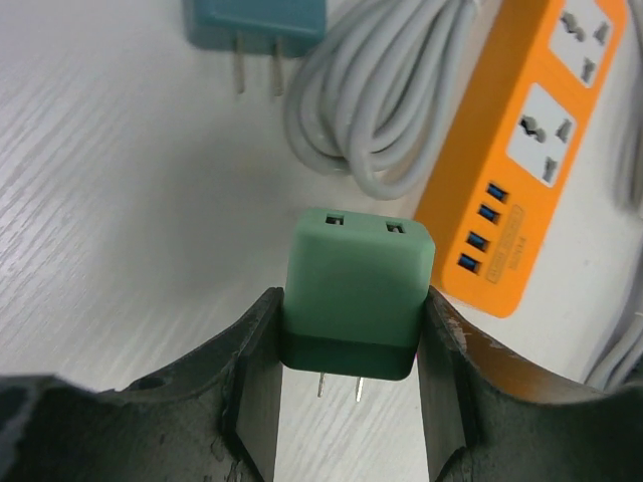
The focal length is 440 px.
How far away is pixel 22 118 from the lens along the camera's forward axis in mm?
130

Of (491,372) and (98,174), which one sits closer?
(491,372)

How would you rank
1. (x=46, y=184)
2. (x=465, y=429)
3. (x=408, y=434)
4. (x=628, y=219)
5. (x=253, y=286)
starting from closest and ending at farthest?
(x=465, y=429) < (x=46, y=184) < (x=253, y=286) < (x=408, y=434) < (x=628, y=219)

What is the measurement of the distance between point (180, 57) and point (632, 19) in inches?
10.02

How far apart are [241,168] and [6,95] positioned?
0.07 meters

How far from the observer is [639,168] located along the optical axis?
23.9cm

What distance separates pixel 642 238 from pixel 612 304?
0.05 m

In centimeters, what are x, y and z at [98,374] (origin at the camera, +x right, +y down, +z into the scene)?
(-7.2, 4.3, 14.6)

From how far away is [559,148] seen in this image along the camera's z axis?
180 mm

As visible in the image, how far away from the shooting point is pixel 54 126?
0.13m

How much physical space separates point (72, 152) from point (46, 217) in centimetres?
2.1

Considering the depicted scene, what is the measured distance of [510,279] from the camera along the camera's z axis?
6.94 inches

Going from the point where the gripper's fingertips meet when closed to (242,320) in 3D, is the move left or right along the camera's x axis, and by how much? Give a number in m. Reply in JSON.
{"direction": "left", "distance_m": 0.031}

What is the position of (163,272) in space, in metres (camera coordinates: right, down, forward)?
(-0.053, 0.011, 0.150)

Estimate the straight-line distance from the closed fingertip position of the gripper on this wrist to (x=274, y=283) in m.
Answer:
0.03

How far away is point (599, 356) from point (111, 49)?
30.3 centimetres

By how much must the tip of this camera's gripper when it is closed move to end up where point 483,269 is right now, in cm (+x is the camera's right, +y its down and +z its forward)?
(5.4, -0.8, 2.1)

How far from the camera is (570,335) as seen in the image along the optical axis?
247 mm

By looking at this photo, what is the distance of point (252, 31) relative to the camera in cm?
13.1

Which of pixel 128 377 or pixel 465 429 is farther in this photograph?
pixel 128 377

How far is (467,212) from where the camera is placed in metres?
0.16

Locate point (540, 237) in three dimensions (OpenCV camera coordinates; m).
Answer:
(0.095, -0.002, 0.181)

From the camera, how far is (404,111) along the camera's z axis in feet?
0.53

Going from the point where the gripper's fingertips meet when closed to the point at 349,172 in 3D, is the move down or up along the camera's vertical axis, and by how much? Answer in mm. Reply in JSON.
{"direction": "up", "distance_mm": 45}

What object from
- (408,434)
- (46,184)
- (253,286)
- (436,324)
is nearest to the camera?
(436,324)

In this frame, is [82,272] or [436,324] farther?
[82,272]

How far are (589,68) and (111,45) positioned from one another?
188 mm
